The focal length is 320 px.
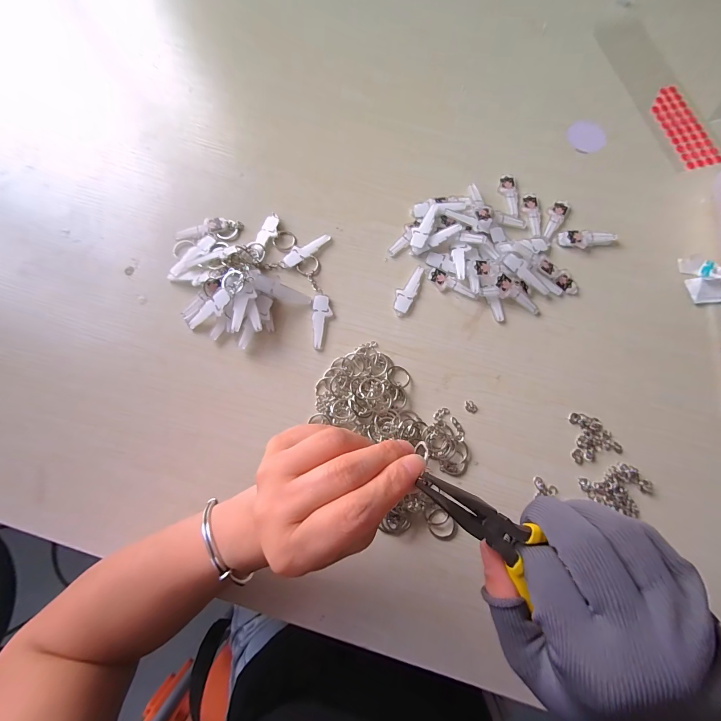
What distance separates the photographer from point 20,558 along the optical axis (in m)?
0.53

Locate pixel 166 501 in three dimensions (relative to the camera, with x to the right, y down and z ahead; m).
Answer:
(-0.182, 0.132, 0.297)

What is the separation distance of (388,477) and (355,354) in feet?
0.61

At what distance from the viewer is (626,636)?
4.84 inches

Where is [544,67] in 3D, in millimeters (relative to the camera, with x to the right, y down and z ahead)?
(251, -400, 430)

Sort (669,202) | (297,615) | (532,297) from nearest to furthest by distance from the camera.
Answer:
1. (297,615)
2. (532,297)
3. (669,202)

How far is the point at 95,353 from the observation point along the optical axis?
1.080 ft

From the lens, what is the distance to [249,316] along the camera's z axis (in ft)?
1.03

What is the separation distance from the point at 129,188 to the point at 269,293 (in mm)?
231

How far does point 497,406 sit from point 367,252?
0.21 meters

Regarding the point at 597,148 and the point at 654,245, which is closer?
the point at 654,245

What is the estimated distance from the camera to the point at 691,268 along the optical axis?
35.2cm

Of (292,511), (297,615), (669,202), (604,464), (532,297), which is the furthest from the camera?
(669,202)

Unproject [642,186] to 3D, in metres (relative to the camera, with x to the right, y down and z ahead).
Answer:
(0.340, -0.210, 0.381)

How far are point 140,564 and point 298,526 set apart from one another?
0.518 feet

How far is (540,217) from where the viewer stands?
36.7cm

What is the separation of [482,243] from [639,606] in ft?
1.04

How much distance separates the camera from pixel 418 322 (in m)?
0.34

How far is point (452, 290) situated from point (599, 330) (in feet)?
0.53

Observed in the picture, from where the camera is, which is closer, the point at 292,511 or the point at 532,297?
the point at 292,511

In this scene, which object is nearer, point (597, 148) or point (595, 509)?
point (595, 509)

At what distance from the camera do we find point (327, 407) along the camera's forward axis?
1.006 ft

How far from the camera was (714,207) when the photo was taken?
14.61 inches
